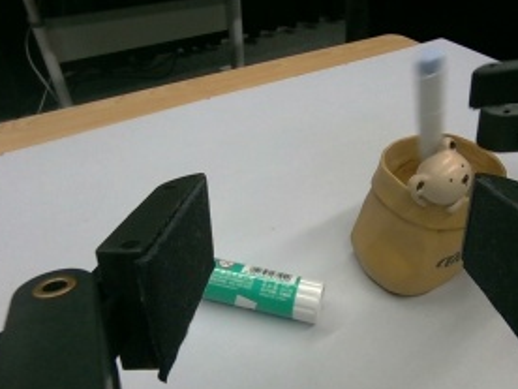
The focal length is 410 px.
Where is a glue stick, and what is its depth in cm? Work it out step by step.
Position in the image: (246, 286)
Opposite edges: (259, 311), (269, 269)
Apparent size = sqrt((269 - 259)**2 + (311 - 269)**2) = 43 px
Actual size ~ 2.5 cm
Depth = focal length * actual size / apparent size = 410 * 2.5 / 43 = 23.8 cm
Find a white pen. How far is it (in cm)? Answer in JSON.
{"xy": [430, 123], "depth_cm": 20.0}
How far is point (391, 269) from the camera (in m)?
0.249
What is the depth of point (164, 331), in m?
0.081
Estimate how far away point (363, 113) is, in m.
0.443
